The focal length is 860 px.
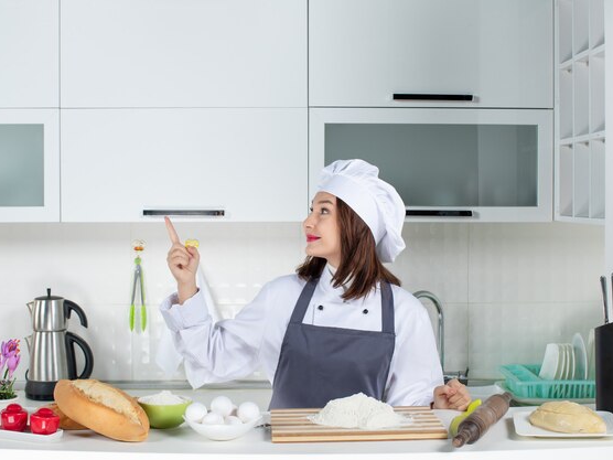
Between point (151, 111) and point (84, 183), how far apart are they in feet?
1.00

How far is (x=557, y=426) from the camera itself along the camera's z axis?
4.75 feet

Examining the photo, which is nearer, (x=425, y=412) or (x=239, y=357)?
(x=425, y=412)

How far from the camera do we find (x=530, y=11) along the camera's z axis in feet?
9.07

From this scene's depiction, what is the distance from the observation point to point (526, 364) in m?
3.08

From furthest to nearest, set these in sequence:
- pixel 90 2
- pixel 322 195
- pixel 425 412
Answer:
pixel 90 2 → pixel 322 195 → pixel 425 412

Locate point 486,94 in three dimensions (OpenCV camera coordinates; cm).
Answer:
(57, -43, 274)

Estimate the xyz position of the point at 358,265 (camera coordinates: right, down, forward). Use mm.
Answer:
(130, 88, 2151)

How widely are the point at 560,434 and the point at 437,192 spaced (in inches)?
55.8

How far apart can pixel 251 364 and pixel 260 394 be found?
29.8 inches

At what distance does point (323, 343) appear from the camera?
214 centimetres

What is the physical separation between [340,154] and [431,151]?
30 centimetres

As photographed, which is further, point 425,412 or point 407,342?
point 407,342

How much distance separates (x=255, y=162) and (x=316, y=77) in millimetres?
328

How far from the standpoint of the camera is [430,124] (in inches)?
109

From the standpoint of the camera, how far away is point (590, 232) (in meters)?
3.19

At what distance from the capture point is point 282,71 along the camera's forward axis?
8.85ft

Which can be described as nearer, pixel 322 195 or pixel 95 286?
pixel 322 195

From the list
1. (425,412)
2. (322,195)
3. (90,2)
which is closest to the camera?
(425,412)

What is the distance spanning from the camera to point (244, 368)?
7.16 ft

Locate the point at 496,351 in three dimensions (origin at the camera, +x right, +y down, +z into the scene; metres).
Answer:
(0.69, 0.44, 3.15)

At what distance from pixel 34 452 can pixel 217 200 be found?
4.68 feet

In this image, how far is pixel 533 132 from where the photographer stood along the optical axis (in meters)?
2.78
